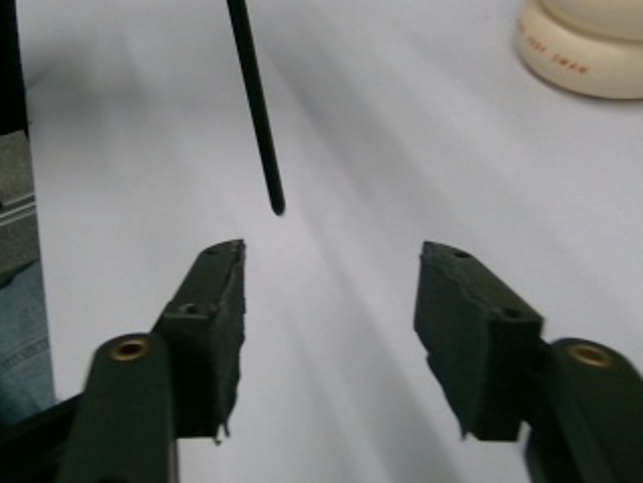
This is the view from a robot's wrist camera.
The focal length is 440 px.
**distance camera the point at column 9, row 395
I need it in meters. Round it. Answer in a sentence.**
The point at column 9, row 395 is at a depth of 0.28 meters.

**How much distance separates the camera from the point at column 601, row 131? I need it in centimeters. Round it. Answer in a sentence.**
The distance from the camera to the point at column 601, row 131 is 22 centimeters.

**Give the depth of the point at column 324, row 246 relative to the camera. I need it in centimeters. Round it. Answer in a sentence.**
The range from the camera to the point at column 324, row 246 is 20 centimeters.

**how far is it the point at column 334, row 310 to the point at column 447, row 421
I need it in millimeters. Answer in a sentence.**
A straight line from the point at column 334, row 310 to the point at column 447, row 421 would be 59 millimeters long.

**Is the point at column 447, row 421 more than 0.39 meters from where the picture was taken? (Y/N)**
N

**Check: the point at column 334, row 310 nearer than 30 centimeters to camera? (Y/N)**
Y

